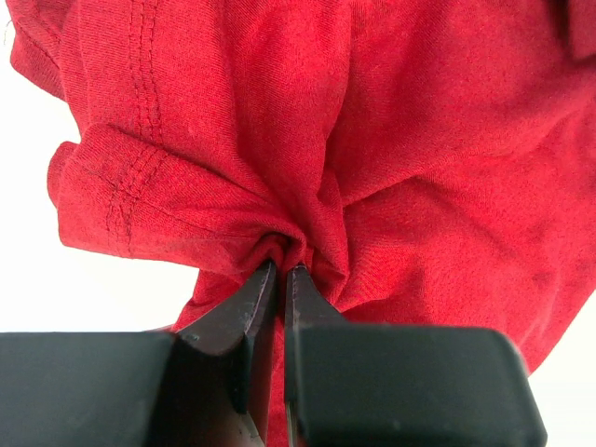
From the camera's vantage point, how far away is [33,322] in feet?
0.54

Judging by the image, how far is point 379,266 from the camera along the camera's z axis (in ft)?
0.47

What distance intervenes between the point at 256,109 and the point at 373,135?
45 millimetres

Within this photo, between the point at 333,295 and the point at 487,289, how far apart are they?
75mm

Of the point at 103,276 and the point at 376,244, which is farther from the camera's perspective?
the point at 103,276

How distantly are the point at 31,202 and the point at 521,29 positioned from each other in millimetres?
204

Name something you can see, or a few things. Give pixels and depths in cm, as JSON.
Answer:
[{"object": "stitched hem", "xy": [131, 177], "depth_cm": 11.1}]

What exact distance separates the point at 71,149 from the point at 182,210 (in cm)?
4.8

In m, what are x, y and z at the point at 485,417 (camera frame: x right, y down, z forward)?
(0.016, 0.015, 0.029)

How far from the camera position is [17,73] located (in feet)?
0.45

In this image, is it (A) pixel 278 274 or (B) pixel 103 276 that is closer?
(A) pixel 278 274

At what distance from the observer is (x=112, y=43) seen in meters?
0.11

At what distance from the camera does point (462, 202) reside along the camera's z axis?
162 millimetres

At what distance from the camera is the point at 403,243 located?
0.14 metres

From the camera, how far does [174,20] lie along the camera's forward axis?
0.11 m

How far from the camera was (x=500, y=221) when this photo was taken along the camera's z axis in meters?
0.17

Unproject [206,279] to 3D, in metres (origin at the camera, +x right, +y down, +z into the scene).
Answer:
(-0.034, 0.020, 0.141)

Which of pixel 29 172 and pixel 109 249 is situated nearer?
pixel 109 249
